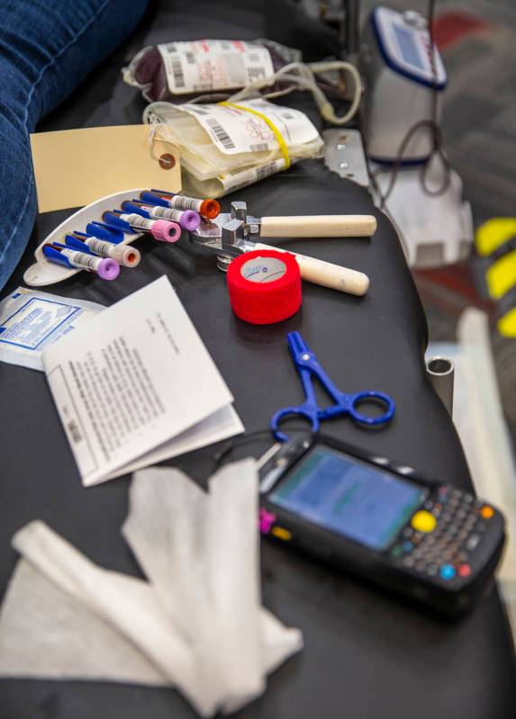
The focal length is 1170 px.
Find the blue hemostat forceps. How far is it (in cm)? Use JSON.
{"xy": [336, 394], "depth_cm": 73.7}
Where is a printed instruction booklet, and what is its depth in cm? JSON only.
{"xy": [137, 386], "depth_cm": 74.2}
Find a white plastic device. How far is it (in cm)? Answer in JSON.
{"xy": [399, 84], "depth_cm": 125.8}
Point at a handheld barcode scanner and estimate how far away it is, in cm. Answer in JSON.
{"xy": [382, 521], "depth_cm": 64.1}
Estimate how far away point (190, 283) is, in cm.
85.4
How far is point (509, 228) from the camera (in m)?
1.542
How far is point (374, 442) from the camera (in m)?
0.715
